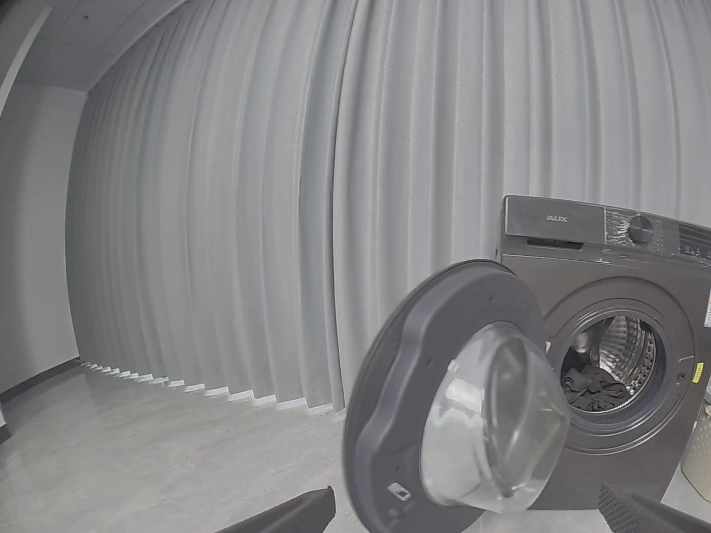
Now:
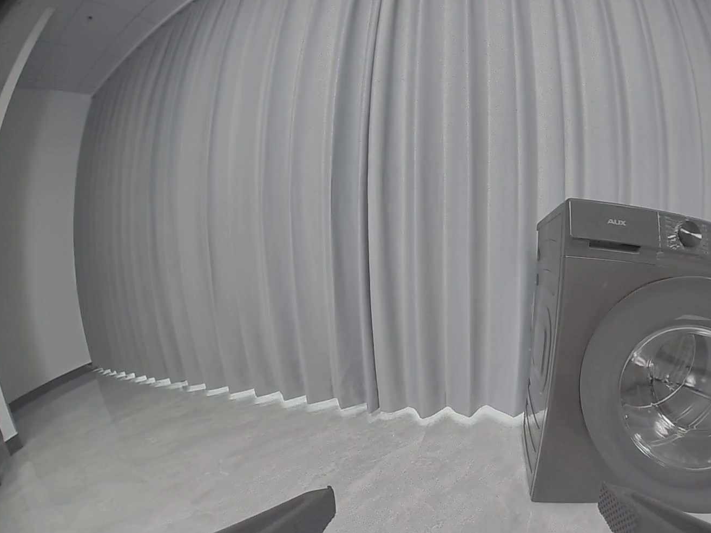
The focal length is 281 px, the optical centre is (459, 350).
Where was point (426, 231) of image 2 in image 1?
[389, 232]
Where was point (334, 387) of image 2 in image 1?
[302, 386]
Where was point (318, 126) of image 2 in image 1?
[290, 128]
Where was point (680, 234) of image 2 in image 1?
[630, 230]
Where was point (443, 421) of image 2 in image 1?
hidden
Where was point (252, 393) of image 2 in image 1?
[226, 390]
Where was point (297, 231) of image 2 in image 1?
[267, 232]
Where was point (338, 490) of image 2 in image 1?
[295, 485]
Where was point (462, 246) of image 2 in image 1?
[424, 246]
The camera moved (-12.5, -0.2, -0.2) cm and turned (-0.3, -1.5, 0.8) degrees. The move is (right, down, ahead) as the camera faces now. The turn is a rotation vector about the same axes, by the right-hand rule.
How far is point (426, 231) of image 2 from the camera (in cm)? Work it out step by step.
Match in image 1: (389, 232)
Lens distortion: too large to triangulate
Depth ≈ 104.4 cm
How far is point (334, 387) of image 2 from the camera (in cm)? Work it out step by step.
Match in image 1: (302, 386)
Lens distortion: too large to triangulate
Depth ≈ 126.6 cm
